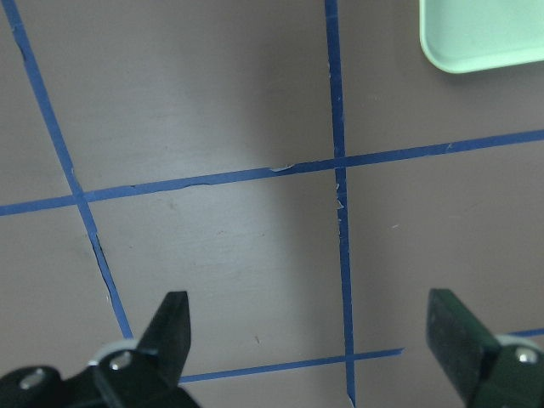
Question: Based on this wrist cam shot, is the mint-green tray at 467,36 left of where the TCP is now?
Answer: no

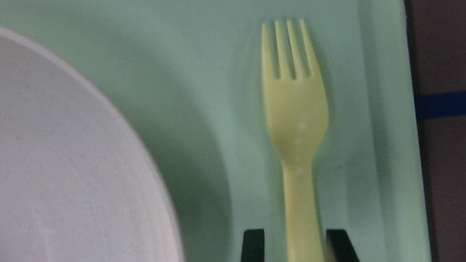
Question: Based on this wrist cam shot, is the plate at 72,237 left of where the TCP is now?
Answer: yes

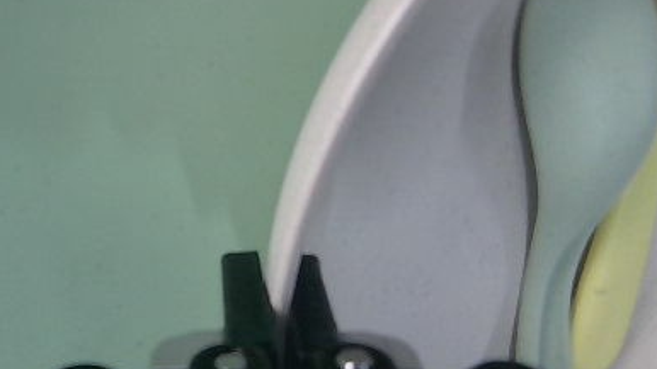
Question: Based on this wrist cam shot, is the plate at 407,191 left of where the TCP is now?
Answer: no

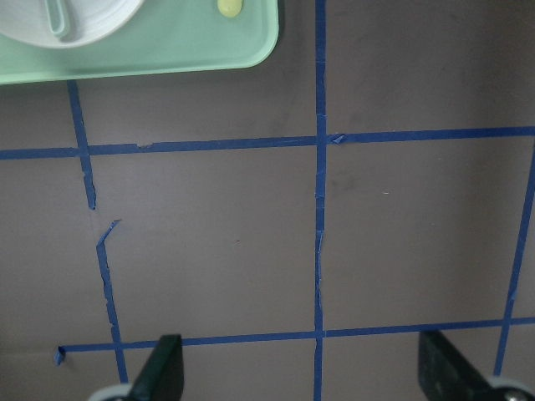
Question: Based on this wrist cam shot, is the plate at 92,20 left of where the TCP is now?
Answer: yes

